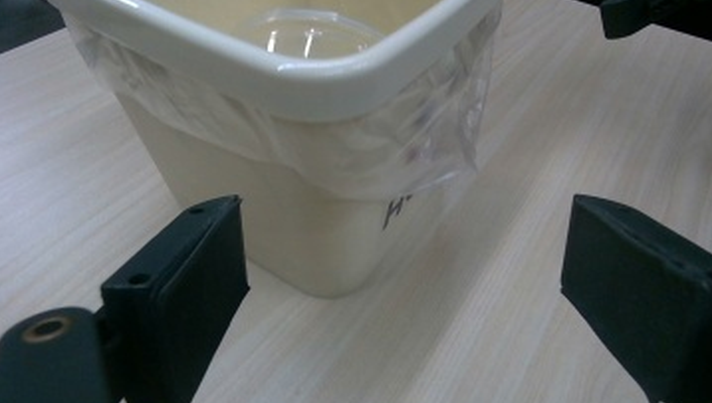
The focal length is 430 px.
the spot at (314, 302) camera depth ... 9 in
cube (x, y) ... not in frame
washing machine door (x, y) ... washing machine door not found
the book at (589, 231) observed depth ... no book visible
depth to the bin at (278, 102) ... 5 in
